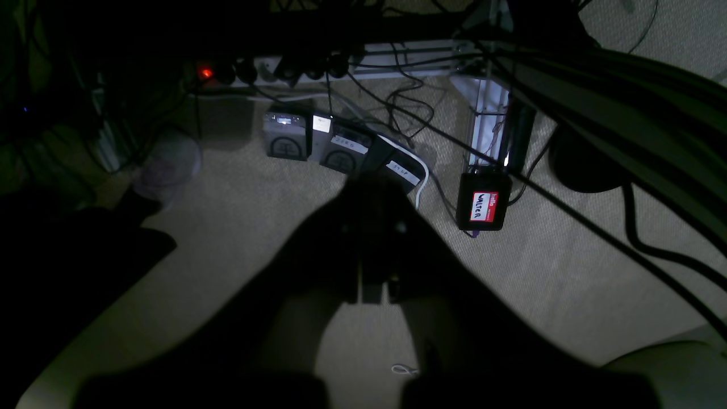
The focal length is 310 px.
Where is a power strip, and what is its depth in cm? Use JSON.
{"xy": [267, 69], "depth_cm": 53.1}
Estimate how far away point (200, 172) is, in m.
0.763
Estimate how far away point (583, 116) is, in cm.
25.5
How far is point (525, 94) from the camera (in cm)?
36.6
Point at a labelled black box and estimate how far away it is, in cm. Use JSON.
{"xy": [484, 201], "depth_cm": 67.0}
